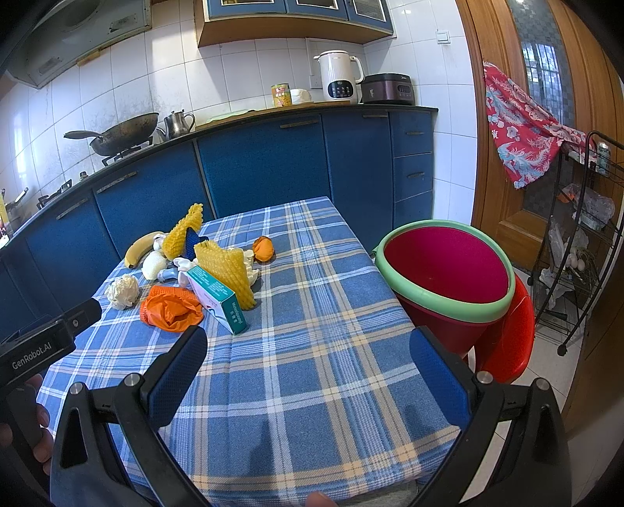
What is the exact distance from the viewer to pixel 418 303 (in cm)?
26.4

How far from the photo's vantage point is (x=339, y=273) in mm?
310

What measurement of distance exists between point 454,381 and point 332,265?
267 mm

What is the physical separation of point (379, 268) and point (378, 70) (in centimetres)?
158.9

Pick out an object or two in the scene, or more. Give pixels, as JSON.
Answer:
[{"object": "wire rack", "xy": [577, 250]}]

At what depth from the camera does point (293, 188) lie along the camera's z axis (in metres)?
0.87

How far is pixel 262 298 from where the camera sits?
289 mm

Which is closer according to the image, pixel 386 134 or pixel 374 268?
pixel 374 268

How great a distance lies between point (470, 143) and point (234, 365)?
139.9cm

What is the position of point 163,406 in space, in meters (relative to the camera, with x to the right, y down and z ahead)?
(-0.052, 0.052, 0.060)

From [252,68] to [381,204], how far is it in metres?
1.03

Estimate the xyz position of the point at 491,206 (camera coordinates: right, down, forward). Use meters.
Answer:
(0.981, -0.281, 1.004)

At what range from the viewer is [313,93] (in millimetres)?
1195

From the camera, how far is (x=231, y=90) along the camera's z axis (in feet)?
3.23

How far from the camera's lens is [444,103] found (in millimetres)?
965

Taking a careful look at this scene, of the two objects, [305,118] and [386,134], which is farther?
[386,134]

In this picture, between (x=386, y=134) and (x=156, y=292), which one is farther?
(x=386, y=134)

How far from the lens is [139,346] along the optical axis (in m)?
0.23
